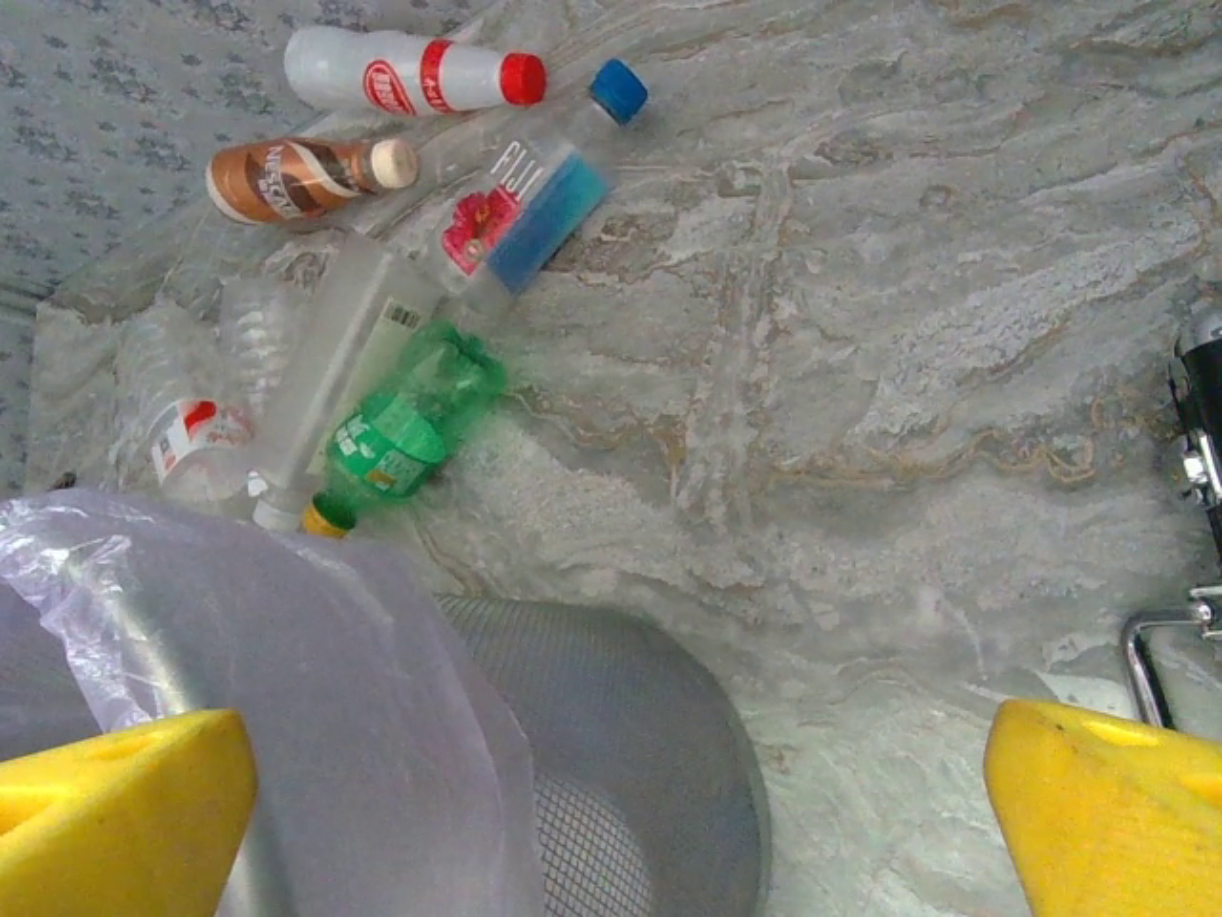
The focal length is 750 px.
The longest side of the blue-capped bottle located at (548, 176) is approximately 6.3 in.
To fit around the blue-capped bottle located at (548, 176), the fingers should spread 2.5 in.
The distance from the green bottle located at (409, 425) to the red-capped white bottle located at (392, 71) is 9.8 in.
